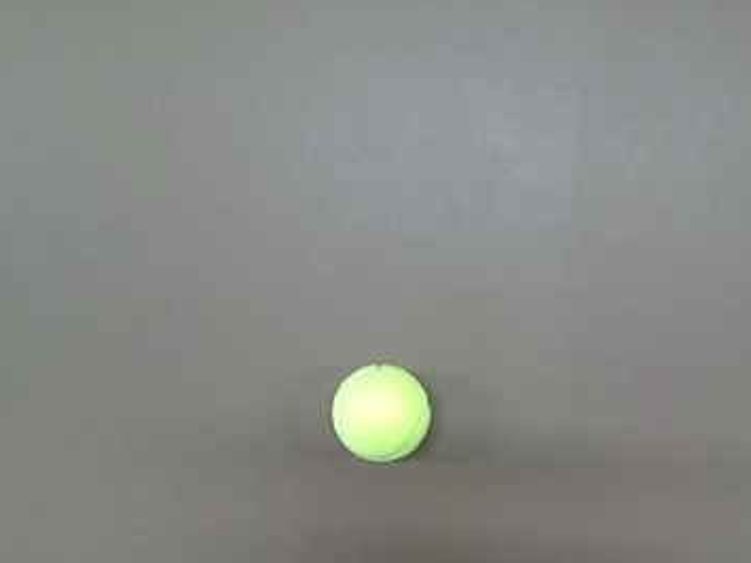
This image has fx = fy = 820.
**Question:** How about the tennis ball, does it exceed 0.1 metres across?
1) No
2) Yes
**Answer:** 1

